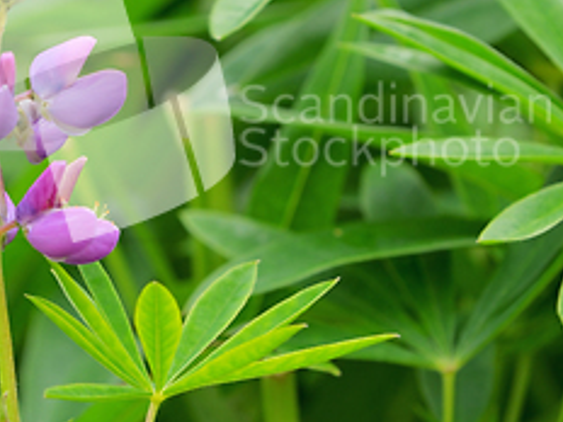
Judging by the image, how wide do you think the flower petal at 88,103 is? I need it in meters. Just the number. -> 0.007
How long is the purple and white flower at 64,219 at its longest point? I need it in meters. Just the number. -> 0.015
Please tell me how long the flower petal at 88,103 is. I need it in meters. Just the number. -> 0.012
